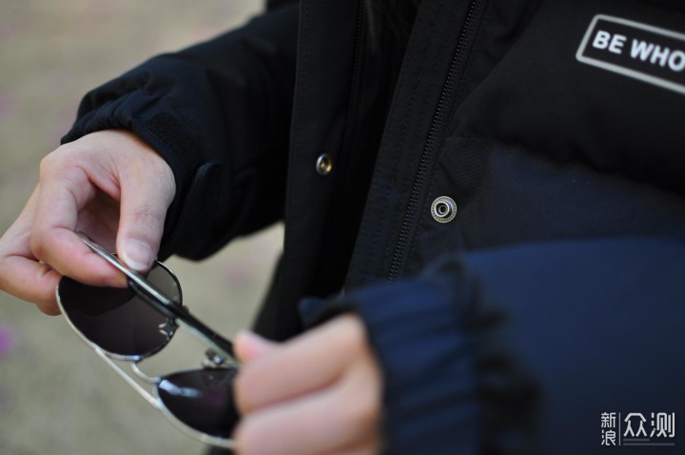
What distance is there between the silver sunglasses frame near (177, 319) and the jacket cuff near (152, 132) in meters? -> 0.109 metres.
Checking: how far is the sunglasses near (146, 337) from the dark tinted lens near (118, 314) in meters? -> 0.017 metres.
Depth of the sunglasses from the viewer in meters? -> 0.479 metres.
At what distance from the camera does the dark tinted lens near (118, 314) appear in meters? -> 0.478 metres.
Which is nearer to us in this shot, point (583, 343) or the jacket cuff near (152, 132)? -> Point (583, 343).
